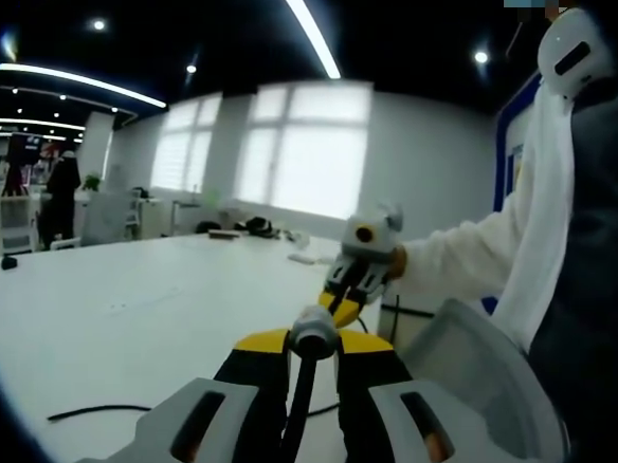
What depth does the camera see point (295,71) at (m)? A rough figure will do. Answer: about 2.5 metres
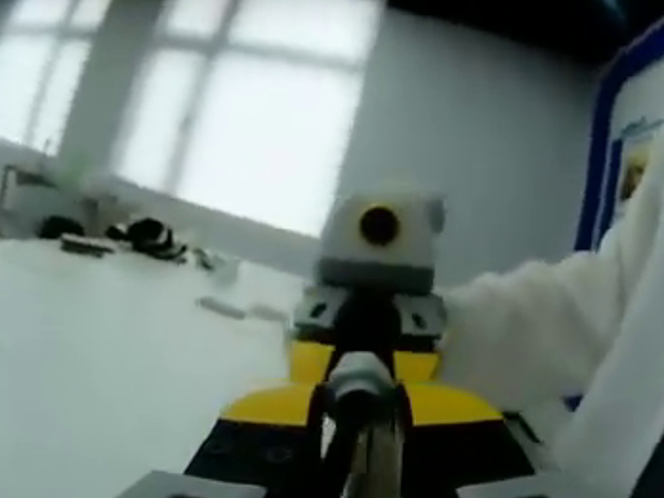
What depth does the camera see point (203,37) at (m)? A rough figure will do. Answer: about 2.5 metres
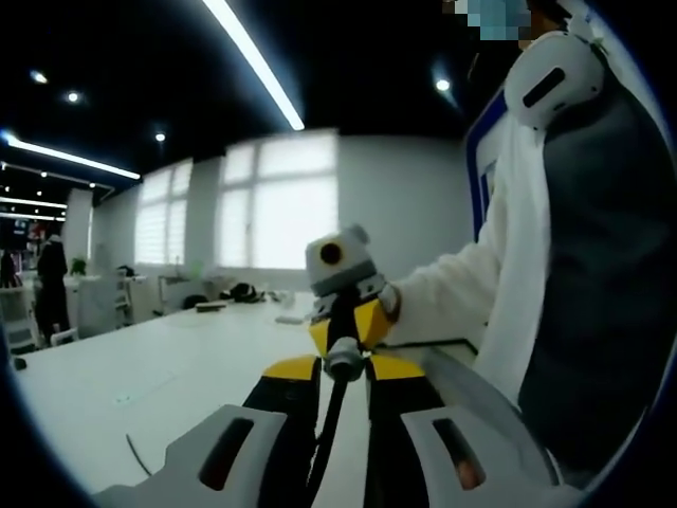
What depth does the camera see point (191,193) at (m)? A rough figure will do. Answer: about 2.7 metres
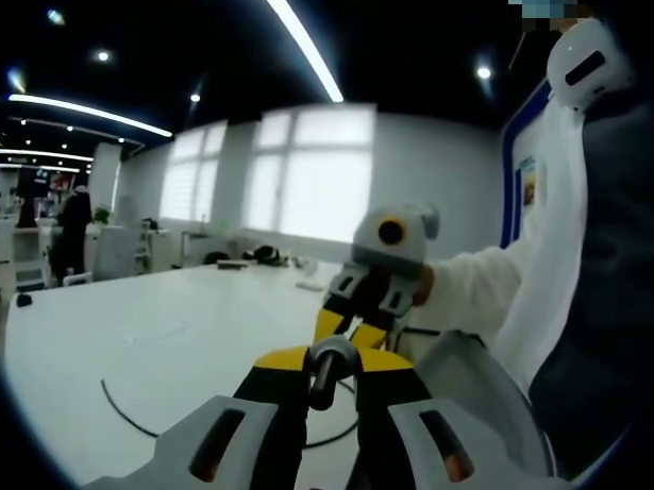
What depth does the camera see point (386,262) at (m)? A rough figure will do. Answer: about 0.2 metres
